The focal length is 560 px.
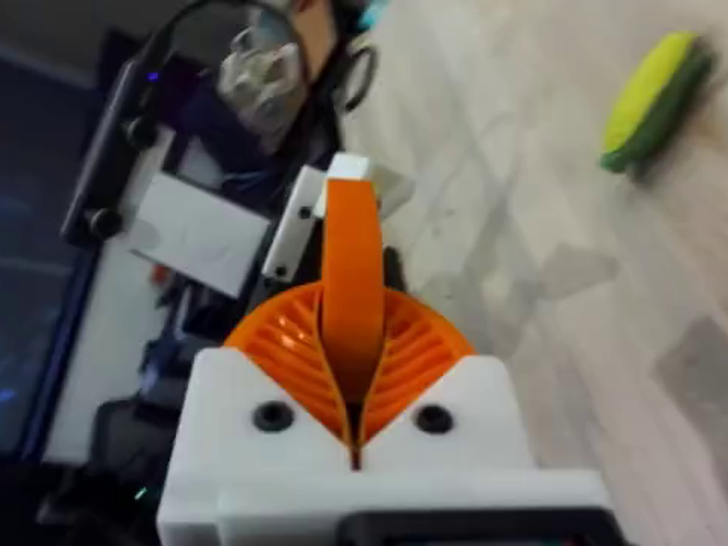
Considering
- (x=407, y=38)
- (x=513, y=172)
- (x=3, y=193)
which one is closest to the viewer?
(x=513, y=172)

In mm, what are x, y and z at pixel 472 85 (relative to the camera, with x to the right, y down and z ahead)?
(111, -192, 570)

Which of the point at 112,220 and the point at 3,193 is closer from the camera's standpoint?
the point at 112,220

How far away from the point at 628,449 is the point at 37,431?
7.193ft

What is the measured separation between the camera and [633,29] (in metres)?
0.402

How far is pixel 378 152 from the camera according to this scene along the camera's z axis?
72.5 cm

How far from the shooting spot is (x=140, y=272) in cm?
237.9

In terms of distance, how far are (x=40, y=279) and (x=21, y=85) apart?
0.956 meters

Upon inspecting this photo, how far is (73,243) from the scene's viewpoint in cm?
34.9

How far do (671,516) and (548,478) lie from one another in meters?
0.222

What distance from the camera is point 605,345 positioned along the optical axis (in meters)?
0.350

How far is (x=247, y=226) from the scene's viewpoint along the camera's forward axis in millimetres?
356

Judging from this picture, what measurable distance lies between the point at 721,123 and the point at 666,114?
29 millimetres

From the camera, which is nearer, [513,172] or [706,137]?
[706,137]

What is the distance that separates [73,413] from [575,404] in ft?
6.979

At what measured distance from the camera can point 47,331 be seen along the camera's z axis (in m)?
2.163

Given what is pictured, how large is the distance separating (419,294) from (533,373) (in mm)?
175

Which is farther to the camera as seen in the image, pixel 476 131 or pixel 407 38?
pixel 407 38

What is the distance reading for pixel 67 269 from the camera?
229.6 cm

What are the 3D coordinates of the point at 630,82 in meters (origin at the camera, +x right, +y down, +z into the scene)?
(0.168, -0.121, 0.356)

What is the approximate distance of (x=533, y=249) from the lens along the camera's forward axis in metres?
0.428

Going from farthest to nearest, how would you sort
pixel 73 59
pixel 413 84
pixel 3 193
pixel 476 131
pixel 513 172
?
1. pixel 73 59
2. pixel 3 193
3. pixel 413 84
4. pixel 476 131
5. pixel 513 172

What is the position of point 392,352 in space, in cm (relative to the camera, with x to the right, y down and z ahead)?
(0.8, 2.3, 16.4)
